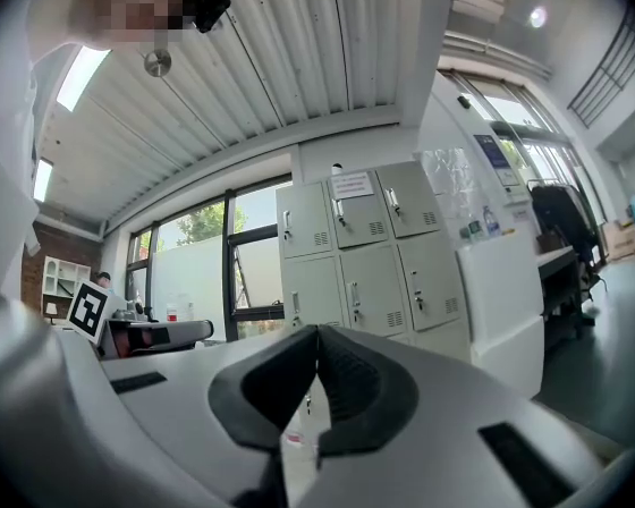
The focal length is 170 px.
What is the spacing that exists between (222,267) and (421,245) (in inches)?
74.21

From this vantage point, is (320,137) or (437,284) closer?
(437,284)

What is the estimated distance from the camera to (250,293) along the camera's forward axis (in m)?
1.832

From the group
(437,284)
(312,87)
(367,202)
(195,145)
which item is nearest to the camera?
(437,284)

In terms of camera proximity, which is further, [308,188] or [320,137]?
[320,137]

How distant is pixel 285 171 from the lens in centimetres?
185.7

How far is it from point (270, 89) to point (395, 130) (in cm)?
129.2

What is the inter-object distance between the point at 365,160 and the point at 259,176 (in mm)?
1229

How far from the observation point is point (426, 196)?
81.0 centimetres

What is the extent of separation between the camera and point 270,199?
75.33 inches

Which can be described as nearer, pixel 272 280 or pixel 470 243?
pixel 470 243

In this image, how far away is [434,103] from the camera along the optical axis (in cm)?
138.4

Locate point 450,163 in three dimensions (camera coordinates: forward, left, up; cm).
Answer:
(87.4, -88.6, 58.1)

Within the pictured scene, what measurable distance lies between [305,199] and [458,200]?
3.047ft

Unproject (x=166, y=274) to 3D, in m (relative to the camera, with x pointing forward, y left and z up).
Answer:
(2.068, 2.256, -0.350)

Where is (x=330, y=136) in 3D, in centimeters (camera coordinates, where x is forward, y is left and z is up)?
(155.7, -13.9, 122.5)

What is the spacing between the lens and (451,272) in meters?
0.720

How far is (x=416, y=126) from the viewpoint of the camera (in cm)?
138.7

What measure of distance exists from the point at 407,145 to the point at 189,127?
7.411ft

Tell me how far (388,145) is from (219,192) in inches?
82.72

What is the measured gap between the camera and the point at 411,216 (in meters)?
0.807

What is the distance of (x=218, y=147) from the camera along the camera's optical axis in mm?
1654

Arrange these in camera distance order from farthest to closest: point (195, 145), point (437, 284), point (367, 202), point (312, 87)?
point (195, 145)
point (312, 87)
point (367, 202)
point (437, 284)
